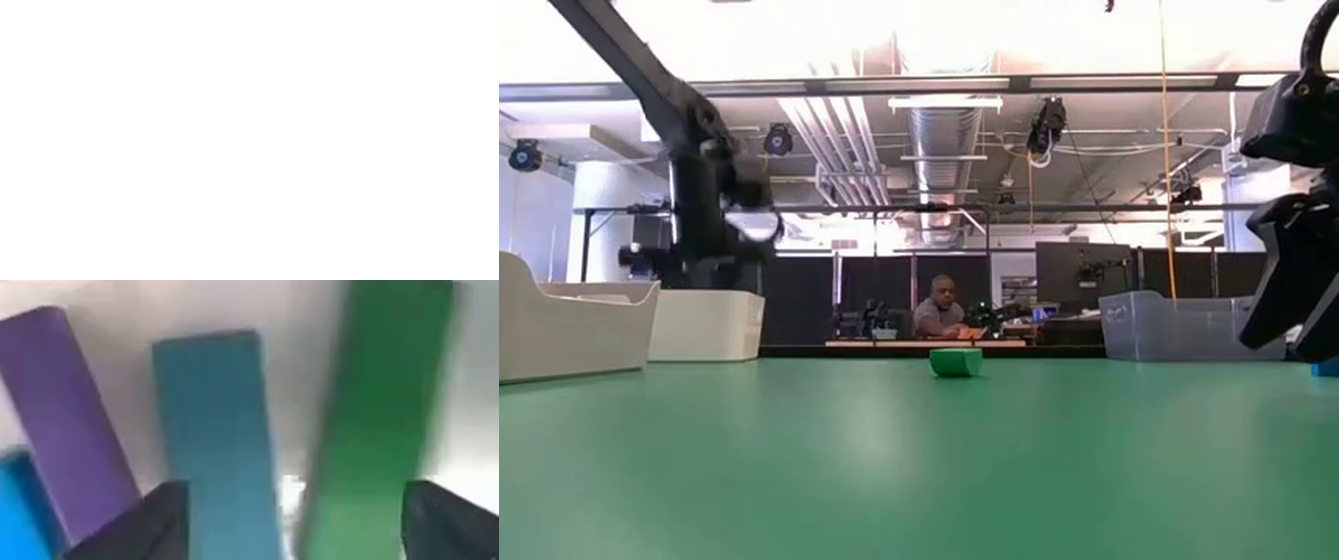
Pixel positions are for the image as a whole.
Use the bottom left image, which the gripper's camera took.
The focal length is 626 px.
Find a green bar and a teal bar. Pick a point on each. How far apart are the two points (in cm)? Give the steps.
Green bar: pixel (372, 421), depth ≈ 14.9 cm
Teal bar: pixel (222, 502), depth ≈ 14.7 cm
Offset across the image ≈ 4.0 cm
Depth offset = 14.9 − 14.7 = 0.2 cm
Straight-line distance = √(offset across the image² + depth offset²) = √(4.0² + 0.2²) = 4.0 cm
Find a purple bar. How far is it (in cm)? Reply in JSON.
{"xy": [60, 421], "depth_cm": 13.3}
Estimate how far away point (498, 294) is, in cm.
15.1
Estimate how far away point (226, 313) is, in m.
0.151
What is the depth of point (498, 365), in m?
0.154
